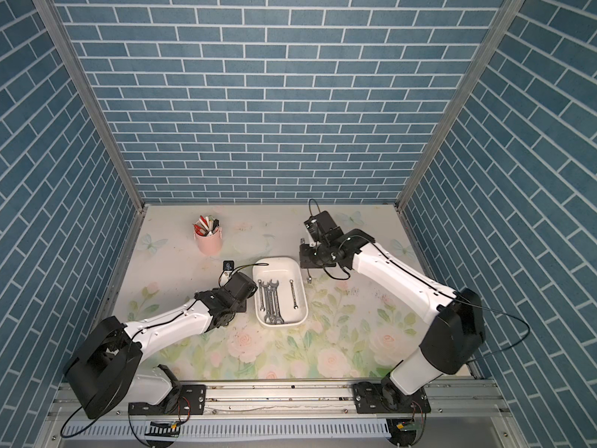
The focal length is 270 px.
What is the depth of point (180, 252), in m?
1.07
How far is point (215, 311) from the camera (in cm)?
60.1
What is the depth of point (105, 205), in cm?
100.0
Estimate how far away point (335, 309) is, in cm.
92.7
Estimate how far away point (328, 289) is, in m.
0.97
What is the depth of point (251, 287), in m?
0.69
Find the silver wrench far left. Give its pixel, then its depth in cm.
(295, 305), 92.9 cm
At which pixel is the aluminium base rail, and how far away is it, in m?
(283, 397), 0.766 m
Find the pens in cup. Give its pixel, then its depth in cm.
(207, 225), 103.1 cm
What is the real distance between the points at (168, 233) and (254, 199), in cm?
40.2
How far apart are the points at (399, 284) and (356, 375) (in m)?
0.44
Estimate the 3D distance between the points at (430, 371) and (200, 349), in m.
0.60
